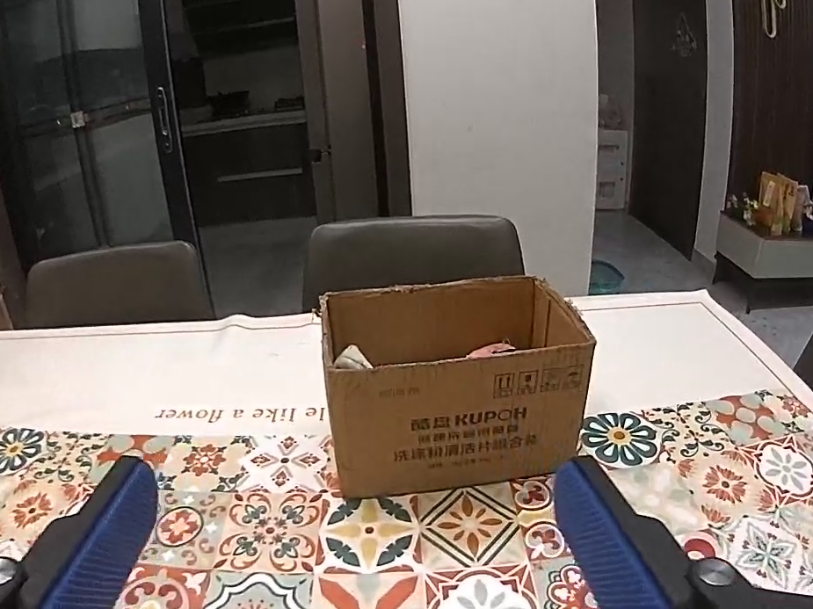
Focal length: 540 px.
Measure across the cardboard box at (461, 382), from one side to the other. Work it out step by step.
True size ≈ 20.6 cm
Edges: (452, 283), (471, 484)
Size in the image = √((471 - 452)² + (484 - 283)²) = 202 px
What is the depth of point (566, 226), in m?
1.624
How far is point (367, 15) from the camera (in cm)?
140.1
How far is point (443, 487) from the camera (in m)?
0.494
